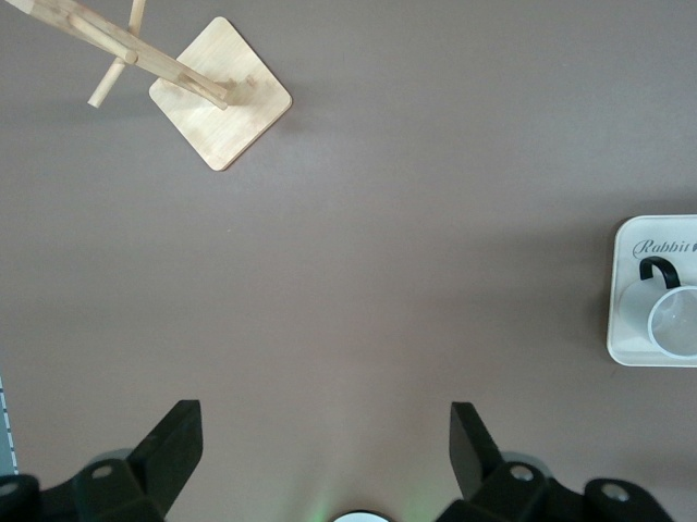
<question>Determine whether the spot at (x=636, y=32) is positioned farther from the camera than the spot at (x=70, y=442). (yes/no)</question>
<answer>no</answer>
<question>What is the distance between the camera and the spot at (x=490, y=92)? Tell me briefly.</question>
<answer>Roughly 58.6 centimeters from the viewpoint.</answer>
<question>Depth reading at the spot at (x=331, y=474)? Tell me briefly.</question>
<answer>71.2 centimeters, roughly.</answer>
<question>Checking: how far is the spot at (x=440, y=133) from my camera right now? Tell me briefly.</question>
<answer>Looks like 60.2 centimeters.</answer>
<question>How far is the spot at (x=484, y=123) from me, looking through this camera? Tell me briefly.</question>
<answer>I'd estimate 59.3 centimeters.</answer>
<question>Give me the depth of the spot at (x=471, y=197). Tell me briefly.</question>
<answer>Around 61.2 centimeters.</answer>
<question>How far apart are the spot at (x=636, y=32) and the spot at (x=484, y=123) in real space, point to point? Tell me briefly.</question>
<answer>The distance is about 22.2 centimeters.</answer>
